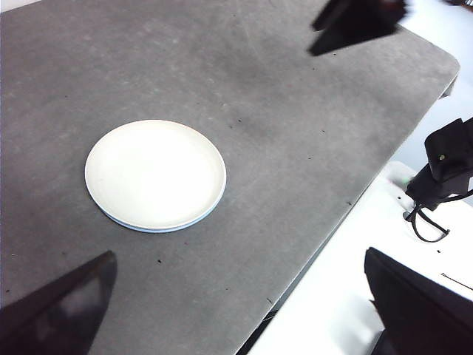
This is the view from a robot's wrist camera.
> Could you tell me the width of the white plate, in inches?
Roughly 8.3 in
> Where along the depth axis is the white plate, counting from the camera, in inches?
Roughly 20.8 in
